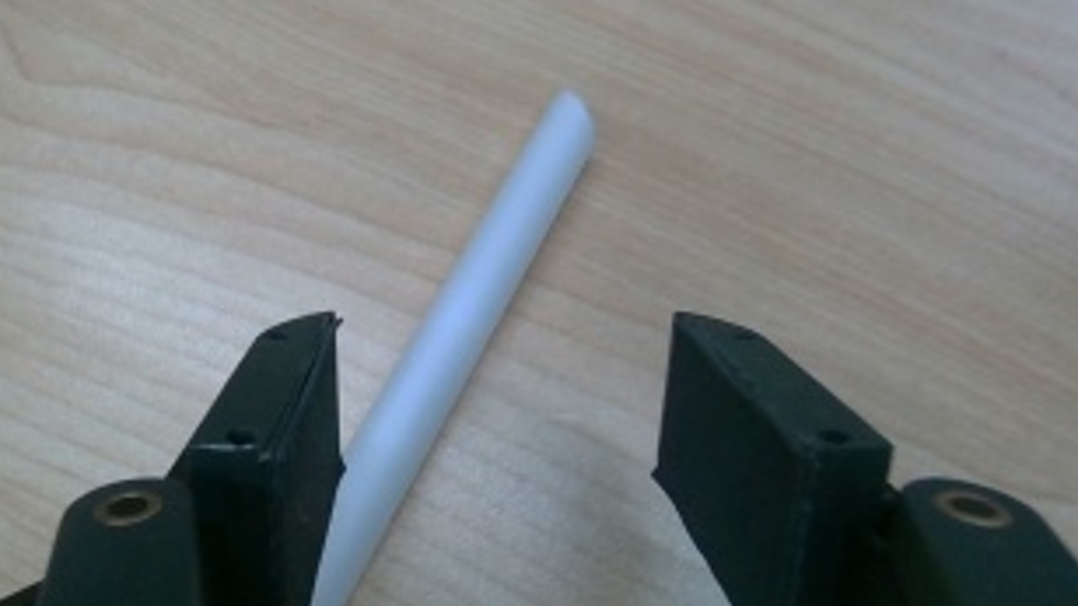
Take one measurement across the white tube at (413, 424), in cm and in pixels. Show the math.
Physical span ≈ 1.1 cm
Edges: (376, 404), (434, 436)
Span in pixels = √((434 - 376)² + (436 - 404)²) = 66 px
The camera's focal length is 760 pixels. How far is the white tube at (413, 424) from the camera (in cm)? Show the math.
Distance from the camera = focal length × physical span / span in pixels = 760 × 1.1 / 66 = 12.7 cm
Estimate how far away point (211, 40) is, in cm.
17.3
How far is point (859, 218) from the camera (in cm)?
14.9
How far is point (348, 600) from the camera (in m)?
0.122
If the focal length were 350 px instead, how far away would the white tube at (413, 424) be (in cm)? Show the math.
Distance from the camera = focal length × physical span / span in pixels = 350 × 1.1 / 66 = 5.8 cm
